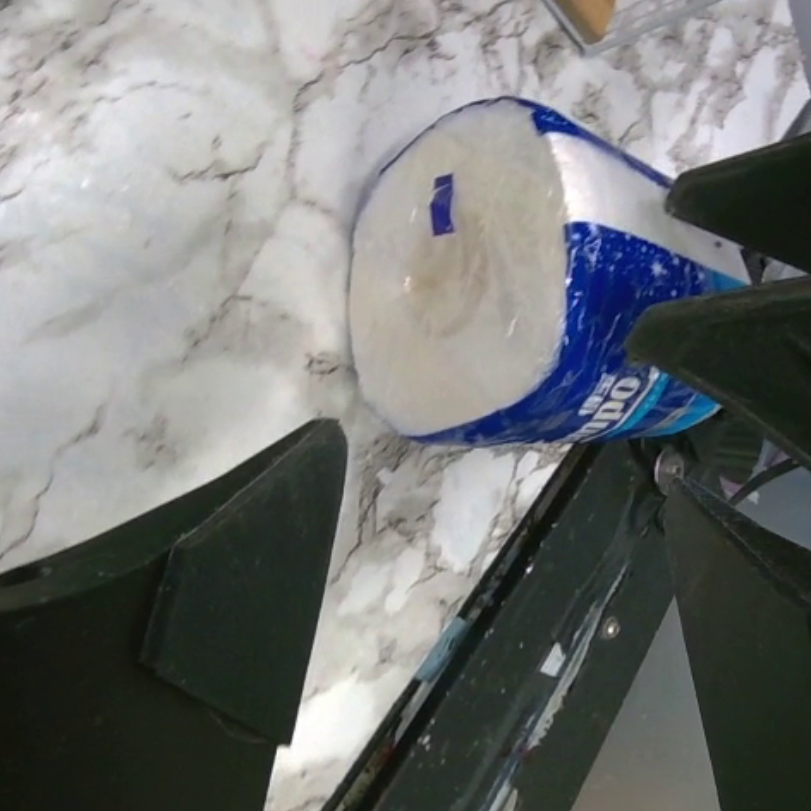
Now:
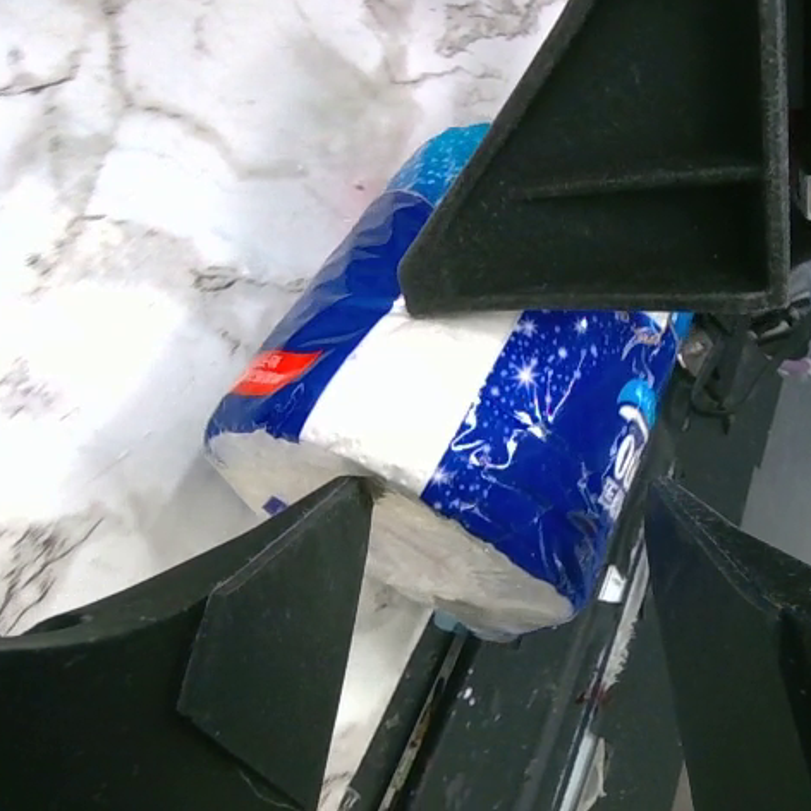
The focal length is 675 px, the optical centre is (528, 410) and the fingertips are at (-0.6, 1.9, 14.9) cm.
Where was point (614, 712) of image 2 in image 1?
[530, 769]
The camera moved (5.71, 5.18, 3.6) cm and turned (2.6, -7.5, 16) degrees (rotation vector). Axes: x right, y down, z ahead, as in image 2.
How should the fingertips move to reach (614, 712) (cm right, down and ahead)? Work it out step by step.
Match in image 1: (530, 769)
Lens distortion: small
Corrected for the turn = (530, 769) rotated by (-2.6, 7.5, -16) degrees = (727, 788)
Shift in x = 727 − 614 = 113 px
Pixels from centre = 727 − 528 = 199 px
Depth = (focal length × move right − pixels from centre × move ahead) ÷ shift = (675 × 5.71 − 199 × 3.6) ÷ 113 = (3854.25 − 716.4) ÷ 113 = 3137.85 ÷ 113 = 27.8 cm
Right of the camera = (x − centre x) × depth ÷ focal length = (614 − 528) × 27.8 ÷ 675 = 3.5 cm
Down from the camera = (y − centre y) × depth ÷ focal length = (712 − 410) × 27.8 ÷ 675 = 12.4 cm
Offset = (right, down, depth) − fingertips = (3.5, 12.4, 27.8) − (-0.6, 1.9, 14.9) = (4.1, 10.5, 12.9) cm
Is that point where the fingertips would close? no
